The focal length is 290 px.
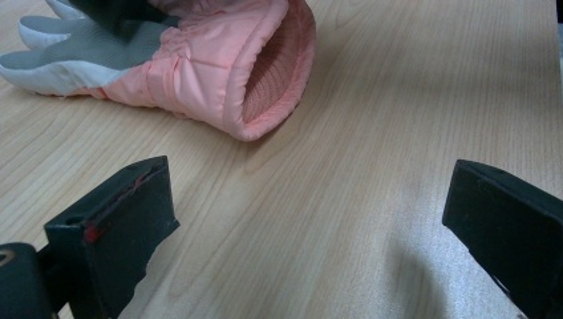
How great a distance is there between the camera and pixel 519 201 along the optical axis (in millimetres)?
64

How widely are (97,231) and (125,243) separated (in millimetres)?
10

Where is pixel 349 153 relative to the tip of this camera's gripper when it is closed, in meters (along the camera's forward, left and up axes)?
(0.024, -0.023, 0.010)

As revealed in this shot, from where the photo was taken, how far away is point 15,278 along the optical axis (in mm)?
51

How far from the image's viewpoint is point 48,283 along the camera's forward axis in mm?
55

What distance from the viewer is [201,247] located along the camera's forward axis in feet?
0.38

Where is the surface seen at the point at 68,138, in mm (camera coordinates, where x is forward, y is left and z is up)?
(162, 121, 12)

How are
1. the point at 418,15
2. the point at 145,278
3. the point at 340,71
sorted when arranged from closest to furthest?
1. the point at 145,278
2. the point at 340,71
3. the point at 418,15

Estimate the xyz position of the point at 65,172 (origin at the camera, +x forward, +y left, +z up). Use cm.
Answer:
(14.8, 11.2, -0.6)

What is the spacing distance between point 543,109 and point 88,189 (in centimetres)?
22.8

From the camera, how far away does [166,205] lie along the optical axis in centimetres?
8.8

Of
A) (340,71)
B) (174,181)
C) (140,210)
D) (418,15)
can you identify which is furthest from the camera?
(418,15)

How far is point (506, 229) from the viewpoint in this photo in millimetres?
68

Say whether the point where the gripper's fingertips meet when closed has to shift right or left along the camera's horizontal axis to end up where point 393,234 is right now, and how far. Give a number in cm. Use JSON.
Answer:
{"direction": "right", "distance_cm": 3.4}

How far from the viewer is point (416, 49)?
17.8cm

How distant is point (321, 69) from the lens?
175mm

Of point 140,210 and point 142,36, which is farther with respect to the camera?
point 142,36

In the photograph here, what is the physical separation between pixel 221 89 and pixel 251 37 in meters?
0.03

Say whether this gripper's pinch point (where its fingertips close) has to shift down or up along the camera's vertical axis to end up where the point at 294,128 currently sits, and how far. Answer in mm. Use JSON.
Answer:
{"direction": "up", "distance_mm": 24}

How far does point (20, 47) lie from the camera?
0.754ft

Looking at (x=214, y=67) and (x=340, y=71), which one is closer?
(x=214, y=67)

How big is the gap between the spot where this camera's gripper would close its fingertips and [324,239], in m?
0.03

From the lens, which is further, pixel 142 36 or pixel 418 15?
pixel 418 15

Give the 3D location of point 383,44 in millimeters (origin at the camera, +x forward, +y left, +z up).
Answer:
(184, -65, 74)

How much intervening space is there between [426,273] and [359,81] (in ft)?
0.35

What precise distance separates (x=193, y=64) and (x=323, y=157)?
0.240 ft

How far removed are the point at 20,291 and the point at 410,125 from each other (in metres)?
0.15
